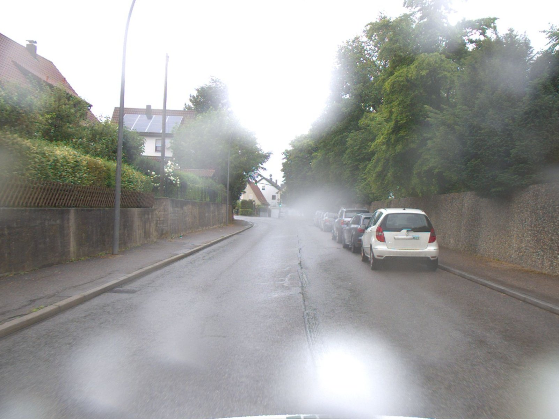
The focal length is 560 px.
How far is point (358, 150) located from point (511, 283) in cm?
3763

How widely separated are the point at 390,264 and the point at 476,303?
5027 millimetres

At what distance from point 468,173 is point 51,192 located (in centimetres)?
1158

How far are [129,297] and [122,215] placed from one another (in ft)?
30.1

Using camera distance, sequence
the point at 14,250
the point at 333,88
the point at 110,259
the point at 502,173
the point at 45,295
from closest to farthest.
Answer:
the point at 45,295 → the point at 14,250 → the point at 110,259 → the point at 502,173 → the point at 333,88

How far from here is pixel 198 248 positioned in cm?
2068

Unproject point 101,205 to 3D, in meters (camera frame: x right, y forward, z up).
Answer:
(-5.27, 16.98, 0.12)

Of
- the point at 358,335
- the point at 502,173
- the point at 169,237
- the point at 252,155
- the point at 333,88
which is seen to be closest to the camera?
the point at 358,335

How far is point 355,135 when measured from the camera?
161 ft

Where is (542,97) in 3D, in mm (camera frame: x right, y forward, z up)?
(7000, 14757, 2843)

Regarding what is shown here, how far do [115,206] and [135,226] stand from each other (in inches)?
74.1

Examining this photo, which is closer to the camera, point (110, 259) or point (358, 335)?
point (358, 335)

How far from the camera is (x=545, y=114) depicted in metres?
15.0

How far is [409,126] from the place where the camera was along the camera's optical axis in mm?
24868

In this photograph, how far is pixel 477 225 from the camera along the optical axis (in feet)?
64.6

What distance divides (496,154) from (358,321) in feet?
32.7

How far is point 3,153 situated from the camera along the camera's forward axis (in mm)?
11389

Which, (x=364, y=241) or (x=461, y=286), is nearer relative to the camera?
(x=461, y=286)

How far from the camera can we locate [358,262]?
17.0 metres

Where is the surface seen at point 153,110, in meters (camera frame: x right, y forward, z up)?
(-13.38, 60.54, 10.03)

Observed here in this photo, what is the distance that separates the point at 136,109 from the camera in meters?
60.5

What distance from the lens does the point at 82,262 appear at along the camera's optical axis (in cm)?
1453

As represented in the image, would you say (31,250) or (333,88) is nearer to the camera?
(31,250)
